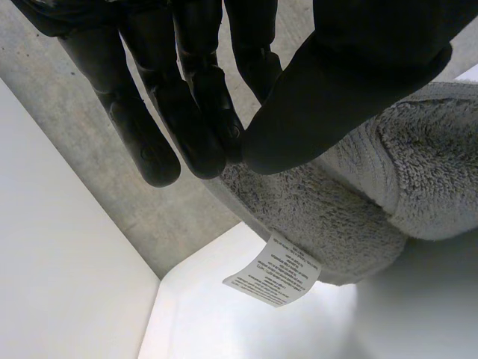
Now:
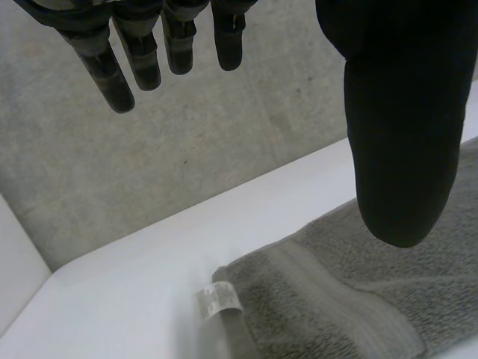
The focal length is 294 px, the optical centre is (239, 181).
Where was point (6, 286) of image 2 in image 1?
[133, 293]
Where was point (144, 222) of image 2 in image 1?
[232, 221]
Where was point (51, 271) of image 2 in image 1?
[159, 278]
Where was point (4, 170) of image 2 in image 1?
[107, 193]
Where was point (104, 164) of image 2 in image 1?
[188, 174]
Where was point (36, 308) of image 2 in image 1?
[162, 310]
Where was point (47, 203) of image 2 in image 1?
[145, 217]
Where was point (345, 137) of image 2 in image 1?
hidden
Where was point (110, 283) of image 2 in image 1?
[221, 280]
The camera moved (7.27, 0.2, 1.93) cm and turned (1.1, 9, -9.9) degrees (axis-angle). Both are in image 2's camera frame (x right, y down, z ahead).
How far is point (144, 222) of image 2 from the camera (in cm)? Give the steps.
In image 1: (232, 221)
Lens distortion: small
With the camera's turn undone = (232, 221) rotated by (-1.1, -9, 9.9) degrees = (178, 222)
Disparity in x = 178 - 144 = 34 px
Pixels from centre = 178 - 239 = -61 px
Depth = (focal length * move right - pixels from centre * move ahead) / disparity = (294 * 7.27 - (-61) * 1.93) / 34 = (2137.38 - (-117.73)) / 34 = 2255.11 / 34 = 66.3 cm
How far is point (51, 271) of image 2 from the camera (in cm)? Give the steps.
In image 1: (159, 278)
Lens distortion: small
With the camera's turn undone = (159, 278) rotated by (-1.1, -9, 9.9) degrees = (89, 270)
Disparity in x = 89 - 51 = 38 px
Pixels from centre = 89 - 239 = -150 px
Depth = (focal length * move right - pixels from centre * move ahead) / disparity = (294 * 7.27 - (-150) * 1.93) / 38 = (2137.38 - (-289.5)) / 38 = 2426.88 / 38 = 63.9 cm
